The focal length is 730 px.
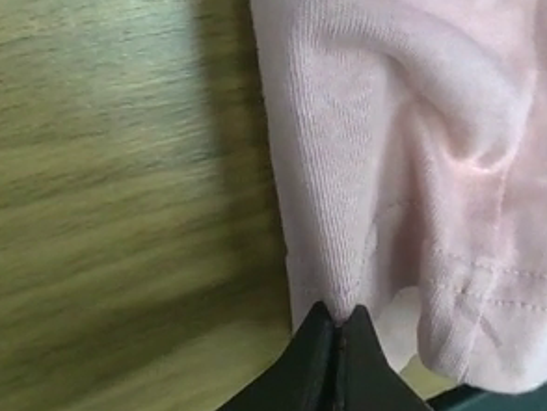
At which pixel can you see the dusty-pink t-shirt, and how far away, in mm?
[514,53], 148 mm

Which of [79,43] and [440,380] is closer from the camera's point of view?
[79,43]

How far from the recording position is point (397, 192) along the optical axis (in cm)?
14.9

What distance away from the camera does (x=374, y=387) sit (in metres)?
0.096

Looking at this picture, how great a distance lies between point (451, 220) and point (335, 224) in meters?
0.027

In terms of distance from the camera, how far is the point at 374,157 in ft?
0.457

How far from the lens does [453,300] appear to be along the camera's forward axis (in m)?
0.153

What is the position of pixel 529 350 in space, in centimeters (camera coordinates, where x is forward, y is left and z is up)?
(15.4, -5.6, -3.2)

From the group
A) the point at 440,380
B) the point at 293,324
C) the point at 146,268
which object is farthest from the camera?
the point at 440,380

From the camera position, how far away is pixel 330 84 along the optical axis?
0.128 m

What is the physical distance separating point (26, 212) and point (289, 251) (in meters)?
0.049

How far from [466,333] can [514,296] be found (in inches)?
0.52

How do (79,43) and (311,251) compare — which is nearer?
(79,43)

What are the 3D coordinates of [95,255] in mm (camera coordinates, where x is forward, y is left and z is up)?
(135, 31, -9)

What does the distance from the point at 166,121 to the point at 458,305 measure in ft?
0.236

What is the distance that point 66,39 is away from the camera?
0.117m

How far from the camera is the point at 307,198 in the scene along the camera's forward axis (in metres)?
0.136

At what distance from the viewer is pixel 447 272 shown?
0.150 metres
